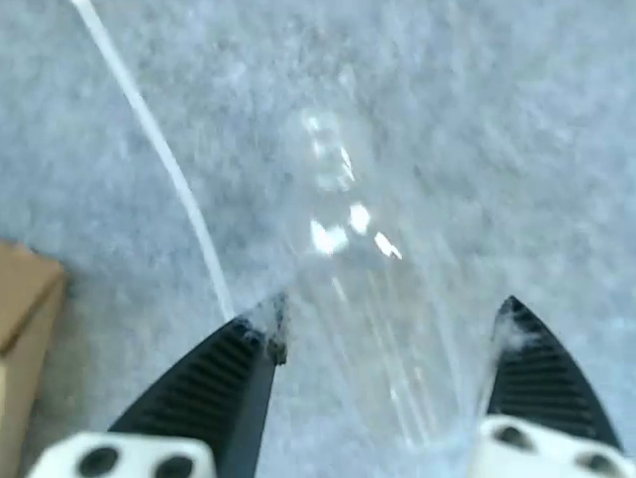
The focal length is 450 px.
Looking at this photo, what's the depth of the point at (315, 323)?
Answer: Depth: 0.168 m.
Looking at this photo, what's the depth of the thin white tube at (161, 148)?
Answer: Depth: 0.127 m.
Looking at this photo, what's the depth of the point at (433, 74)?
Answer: Depth: 0.116 m.
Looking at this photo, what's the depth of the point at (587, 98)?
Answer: Depth: 0.120 m.
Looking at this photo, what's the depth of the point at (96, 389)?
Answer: Depth: 0.188 m.
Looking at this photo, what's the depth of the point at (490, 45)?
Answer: Depth: 0.112 m.
